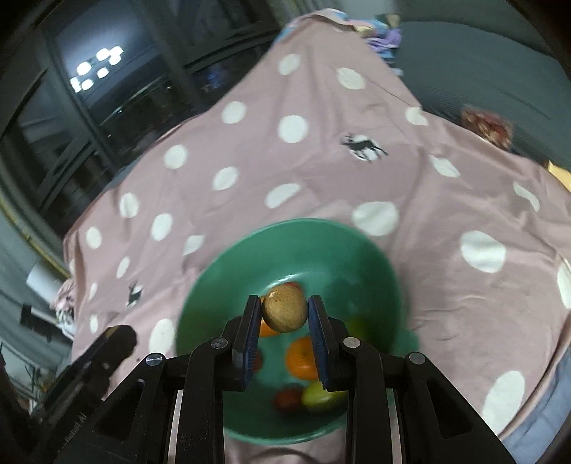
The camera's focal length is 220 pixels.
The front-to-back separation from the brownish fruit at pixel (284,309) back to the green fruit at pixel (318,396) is 34 millimeters.
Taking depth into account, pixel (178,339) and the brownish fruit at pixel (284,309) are 136 millimeters apart.
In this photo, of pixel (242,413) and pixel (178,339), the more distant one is pixel (178,339).
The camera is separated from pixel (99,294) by 476 millimeters.
